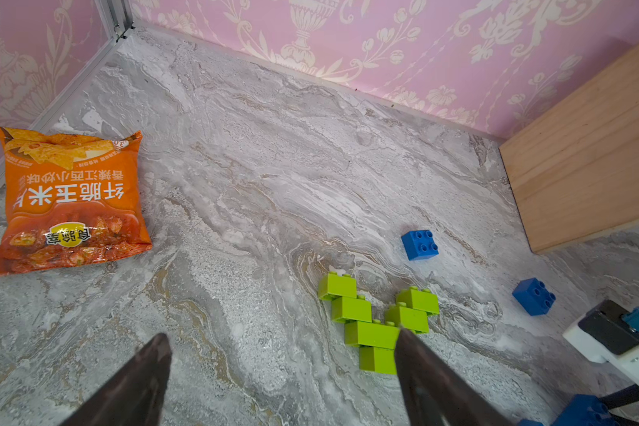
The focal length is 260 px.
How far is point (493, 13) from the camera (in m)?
0.377
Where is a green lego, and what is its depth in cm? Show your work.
Pixel: (347, 308)
Edge pixels: (331, 310), (371, 308)
Size in the image = √((371 − 331)² + (310 − 308)²) = 40 px
True size ≈ 4.0 cm
Distance = focal length × true size ÷ size in the image = 260 × 4.0 ÷ 40 = 26.0 cm
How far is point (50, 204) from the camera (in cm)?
23.3
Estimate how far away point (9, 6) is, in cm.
30.2
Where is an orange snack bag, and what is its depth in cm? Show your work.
Pixel: (72, 206)
Edge pixels: (56, 134), (68, 266)
Size in the image = √((68 − 56)² + (266 − 134)²) = 133 px
True size ≈ 12.6 cm
Distance = focal length × true size ÷ size in the image = 260 × 12.6 ÷ 133 = 24.6 cm
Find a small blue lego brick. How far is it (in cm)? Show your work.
Pixel: (531, 294)
Edge pixels: (523, 307), (545, 286)
Size in the image = √((545 − 523)² + (307 − 286)²) = 30 px
True size ≈ 3.7 cm
Distance = focal length × true size ÷ size in the image = 260 × 3.7 ÷ 30 = 32.1 cm
